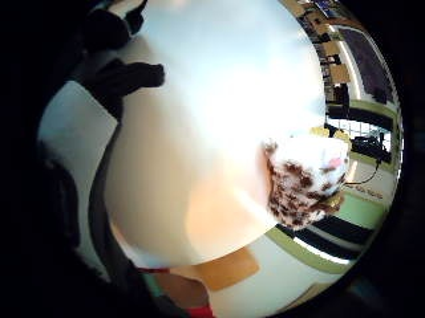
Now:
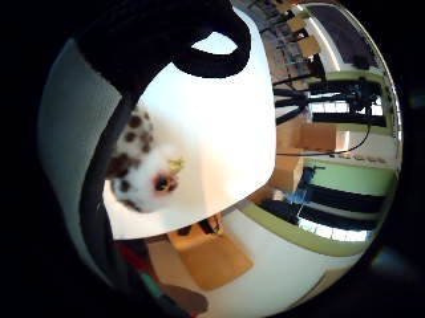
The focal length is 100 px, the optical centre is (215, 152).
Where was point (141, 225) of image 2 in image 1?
[246, 239]
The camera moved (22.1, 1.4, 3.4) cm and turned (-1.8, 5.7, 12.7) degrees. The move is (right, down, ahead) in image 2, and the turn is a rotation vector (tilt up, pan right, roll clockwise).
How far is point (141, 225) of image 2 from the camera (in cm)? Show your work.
In image 1: (246, 239)
Lens distortion: too large to triangulate
Depth ≈ 13.1 cm
